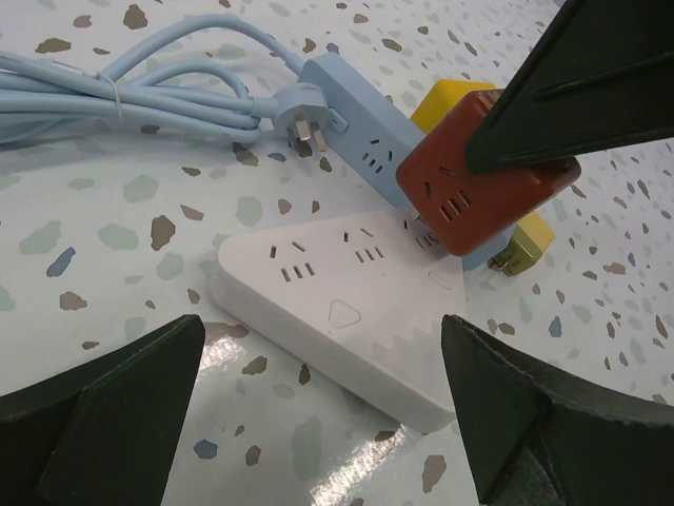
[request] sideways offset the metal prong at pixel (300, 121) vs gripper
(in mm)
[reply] 16 mm to the left.
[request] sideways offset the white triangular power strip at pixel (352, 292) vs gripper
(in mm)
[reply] 12 mm to the right.
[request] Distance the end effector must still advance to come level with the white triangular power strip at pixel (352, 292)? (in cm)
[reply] 3.7 cm from the fingertips.
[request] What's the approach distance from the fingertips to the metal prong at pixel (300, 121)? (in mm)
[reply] 141 mm in the pointing direction.
